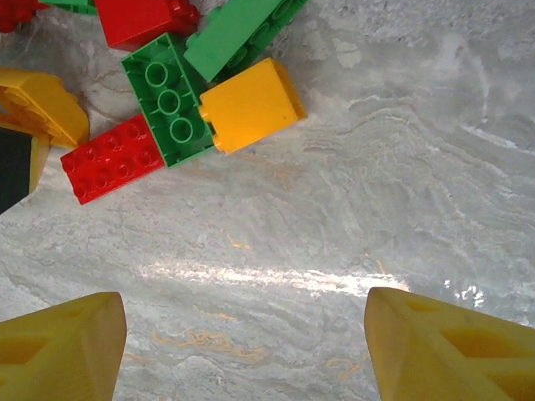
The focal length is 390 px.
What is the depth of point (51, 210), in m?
0.263
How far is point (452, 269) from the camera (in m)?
0.194
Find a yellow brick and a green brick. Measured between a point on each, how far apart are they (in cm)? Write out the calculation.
Yellow brick: pixel (256, 103), depth ≈ 17.9 cm
Green brick: pixel (265, 1), depth ≈ 17.2 cm
Gap in the image plane ≈ 4.4 cm
Depth gap = 17.9 - 17.2 = 0.7 cm
Total distance = √(gap in the image plane² + depth gap²) = √(4.4² + 0.7²) = 4.5 cm
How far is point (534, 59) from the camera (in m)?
0.172
